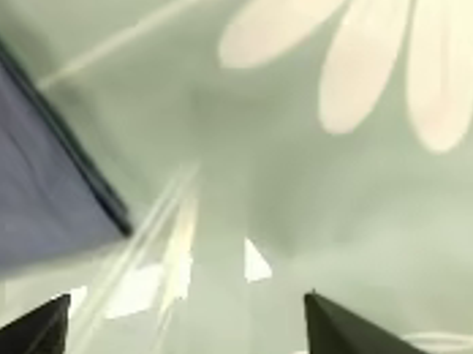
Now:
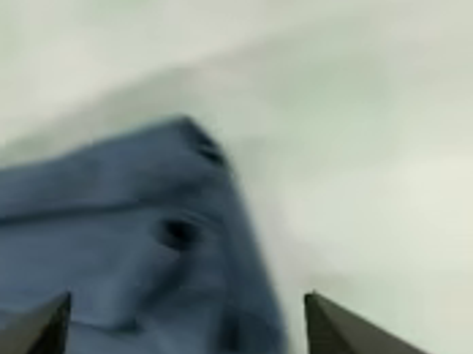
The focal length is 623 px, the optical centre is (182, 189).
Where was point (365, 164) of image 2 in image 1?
out of view
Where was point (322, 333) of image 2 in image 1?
on the gripper
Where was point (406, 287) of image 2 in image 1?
out of view
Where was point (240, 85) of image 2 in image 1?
out of view
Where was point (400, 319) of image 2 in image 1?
out of view
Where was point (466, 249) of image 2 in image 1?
out of view
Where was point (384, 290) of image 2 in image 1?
out of view
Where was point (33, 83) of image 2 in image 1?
out of view
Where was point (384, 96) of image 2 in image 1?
out of view
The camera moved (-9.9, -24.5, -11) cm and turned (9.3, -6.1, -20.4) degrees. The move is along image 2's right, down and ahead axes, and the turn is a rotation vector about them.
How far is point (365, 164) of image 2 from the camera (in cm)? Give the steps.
In image 1: out of view, so can't triangulate
Depth ≈ 22.2 cm
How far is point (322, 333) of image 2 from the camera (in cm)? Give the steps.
In image 1: it moves with the camera, so can't triangulate
Depth ≈ 17.7 cm
